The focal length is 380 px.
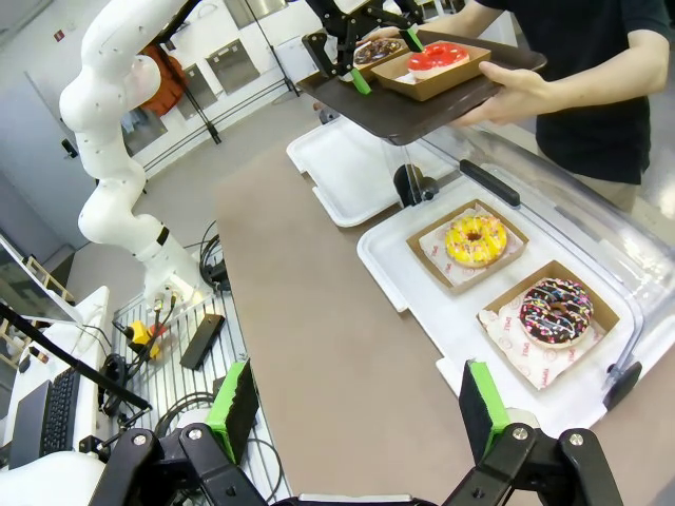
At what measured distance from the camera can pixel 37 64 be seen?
8.126 ft

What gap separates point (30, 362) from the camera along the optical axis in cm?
104.5

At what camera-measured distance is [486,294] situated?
19.48 inches

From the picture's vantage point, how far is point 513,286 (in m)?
0.484

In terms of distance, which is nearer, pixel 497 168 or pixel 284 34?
pixel 497 168

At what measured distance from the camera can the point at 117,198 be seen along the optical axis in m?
0.768

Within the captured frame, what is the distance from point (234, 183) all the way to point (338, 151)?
0.329 metres

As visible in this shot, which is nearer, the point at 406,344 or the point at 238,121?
the point at 406,344

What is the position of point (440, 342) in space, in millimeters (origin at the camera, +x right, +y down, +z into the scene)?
(132, 105, 475)

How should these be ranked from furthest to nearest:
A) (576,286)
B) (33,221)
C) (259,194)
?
(33,221), (259,194), (576,286)

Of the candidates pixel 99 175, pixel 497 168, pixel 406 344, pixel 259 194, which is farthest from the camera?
pixel 259 194

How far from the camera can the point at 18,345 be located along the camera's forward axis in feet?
3.740

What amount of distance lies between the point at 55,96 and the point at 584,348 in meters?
4.248

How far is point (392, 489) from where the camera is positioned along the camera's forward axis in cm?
38.7

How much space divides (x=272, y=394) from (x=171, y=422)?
35.3 centimetres

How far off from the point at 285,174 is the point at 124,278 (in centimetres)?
231.9

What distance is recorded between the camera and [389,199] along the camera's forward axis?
0.695 metres

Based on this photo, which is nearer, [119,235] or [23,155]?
[119,235]

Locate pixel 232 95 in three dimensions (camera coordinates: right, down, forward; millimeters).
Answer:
(-1110, -1738, 3646)

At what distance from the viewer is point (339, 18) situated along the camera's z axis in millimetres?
372

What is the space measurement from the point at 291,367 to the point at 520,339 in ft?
1.085

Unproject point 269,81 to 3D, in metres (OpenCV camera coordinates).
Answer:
(-0.727, -1.893, 3.684)

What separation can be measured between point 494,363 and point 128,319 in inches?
41.36
